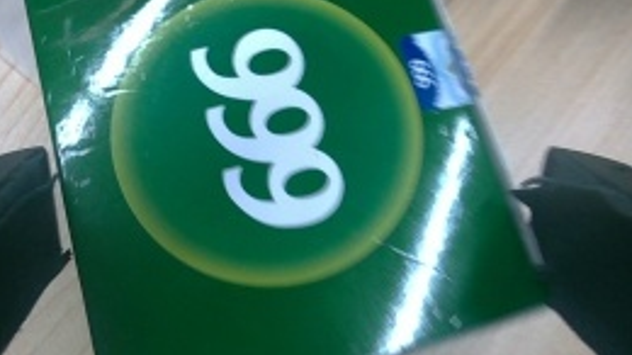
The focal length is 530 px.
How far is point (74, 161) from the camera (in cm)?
9.2
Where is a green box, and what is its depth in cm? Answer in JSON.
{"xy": [295, 229], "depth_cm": 8.9}
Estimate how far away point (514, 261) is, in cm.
8.7
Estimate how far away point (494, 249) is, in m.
0.088
